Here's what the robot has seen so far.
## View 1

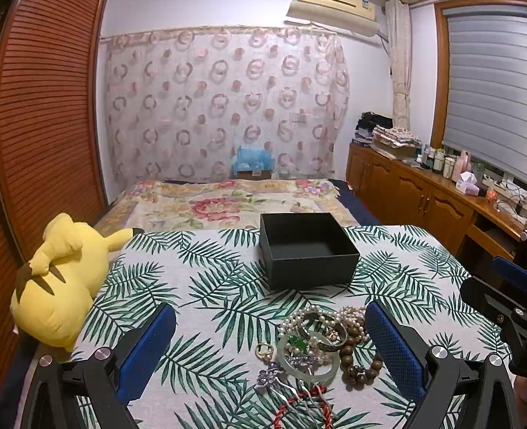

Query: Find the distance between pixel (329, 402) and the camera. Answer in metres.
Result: Approximately 0.17 meters.
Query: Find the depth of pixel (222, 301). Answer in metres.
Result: Approximately 0.30 meters.
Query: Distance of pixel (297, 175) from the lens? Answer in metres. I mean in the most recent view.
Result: Approximately 2.28 meters.
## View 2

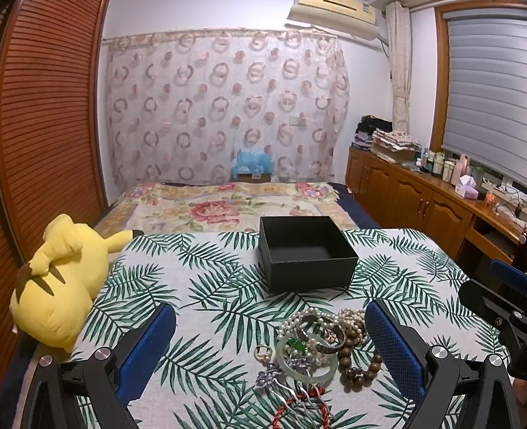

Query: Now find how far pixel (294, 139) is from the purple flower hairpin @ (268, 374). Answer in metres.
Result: Approximately 2.16 meters.
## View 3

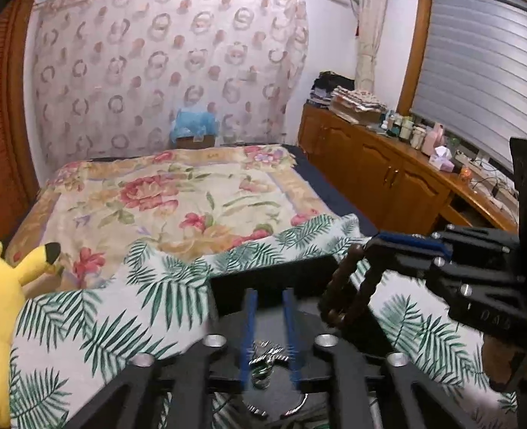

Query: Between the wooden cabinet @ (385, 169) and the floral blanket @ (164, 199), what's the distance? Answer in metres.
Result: Approximately 1.25 meters.
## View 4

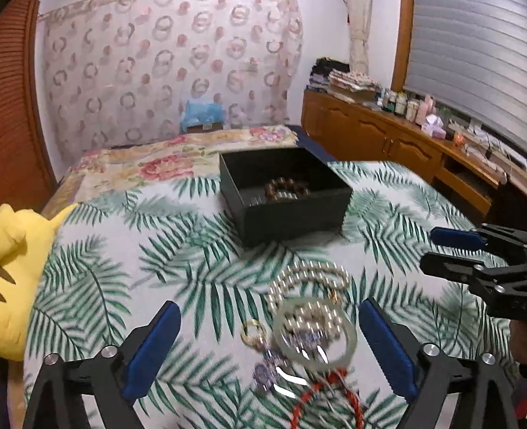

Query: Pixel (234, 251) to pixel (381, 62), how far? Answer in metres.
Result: Approximately 2.20 meters.
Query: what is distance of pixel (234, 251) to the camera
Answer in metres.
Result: Approximately 0.24 meters.
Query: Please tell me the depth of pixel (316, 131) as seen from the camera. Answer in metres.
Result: Approximately 2.07 meters.
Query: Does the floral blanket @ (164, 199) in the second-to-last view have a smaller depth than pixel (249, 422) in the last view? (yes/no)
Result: No.
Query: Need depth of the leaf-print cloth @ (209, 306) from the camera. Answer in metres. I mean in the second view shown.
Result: Approximately 0.29 meters.
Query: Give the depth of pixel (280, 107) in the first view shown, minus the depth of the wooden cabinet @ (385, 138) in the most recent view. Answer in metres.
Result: 0.67 meters.
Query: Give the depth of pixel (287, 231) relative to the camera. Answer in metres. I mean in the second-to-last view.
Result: Approximately 0.75 meters.
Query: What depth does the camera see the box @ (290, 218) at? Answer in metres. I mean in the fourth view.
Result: Approximately 0.24 meters.
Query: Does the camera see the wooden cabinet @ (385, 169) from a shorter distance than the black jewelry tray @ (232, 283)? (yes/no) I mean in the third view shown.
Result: No.
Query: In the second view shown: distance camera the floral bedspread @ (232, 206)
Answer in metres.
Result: Approximately 1.28 meters.
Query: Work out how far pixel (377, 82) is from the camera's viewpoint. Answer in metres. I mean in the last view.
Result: Approximately 1.58 meters.
